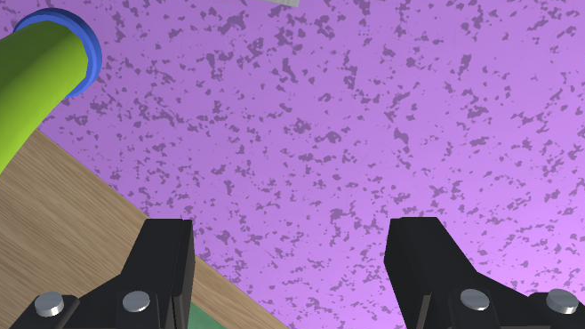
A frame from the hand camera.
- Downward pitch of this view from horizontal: 63 deg
